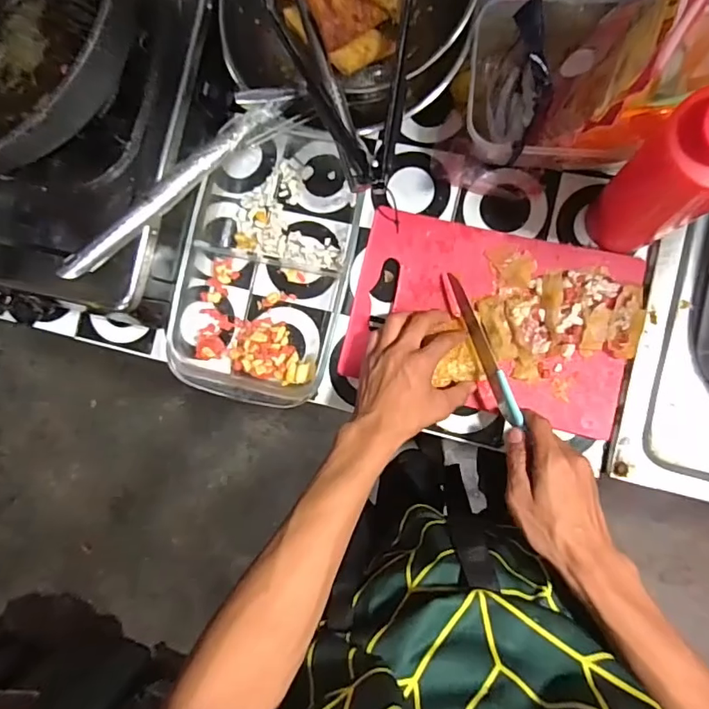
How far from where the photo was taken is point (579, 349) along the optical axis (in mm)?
487

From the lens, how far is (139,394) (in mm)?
1421

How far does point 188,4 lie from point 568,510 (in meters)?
0.56

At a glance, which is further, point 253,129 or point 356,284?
point 356,284

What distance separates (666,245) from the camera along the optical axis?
1.521 feet

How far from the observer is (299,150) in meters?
0.55

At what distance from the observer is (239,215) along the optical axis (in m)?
0.55

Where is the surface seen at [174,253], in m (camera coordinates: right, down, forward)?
(-0.191, -0.109, 0.532)

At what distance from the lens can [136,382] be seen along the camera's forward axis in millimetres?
1412

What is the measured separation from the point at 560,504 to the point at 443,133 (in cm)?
37.6

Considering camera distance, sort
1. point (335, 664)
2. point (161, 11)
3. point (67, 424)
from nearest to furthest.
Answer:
1. point (335, 664)
2. point (161, 11)
3. point (67, 424)

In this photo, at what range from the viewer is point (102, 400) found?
143.6 centimetres

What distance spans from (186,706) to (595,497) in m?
0.32

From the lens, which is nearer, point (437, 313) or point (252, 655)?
point (252, 655)

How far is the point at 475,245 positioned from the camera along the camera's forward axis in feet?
1.66

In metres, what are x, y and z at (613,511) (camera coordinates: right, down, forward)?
(0.650, 0.390, 1.257)

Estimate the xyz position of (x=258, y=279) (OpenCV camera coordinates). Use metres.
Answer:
(-0.107, -0.086, 0.557)

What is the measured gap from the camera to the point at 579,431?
0.49 metres

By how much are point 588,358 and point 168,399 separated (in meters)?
1.17

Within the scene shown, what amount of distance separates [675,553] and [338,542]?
110.4 cm

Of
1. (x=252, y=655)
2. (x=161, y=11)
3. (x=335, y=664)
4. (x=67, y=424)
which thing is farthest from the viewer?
(x=67, y=424)

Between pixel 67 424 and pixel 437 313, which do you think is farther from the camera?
pixel 67 424

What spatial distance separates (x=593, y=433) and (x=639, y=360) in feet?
0.28
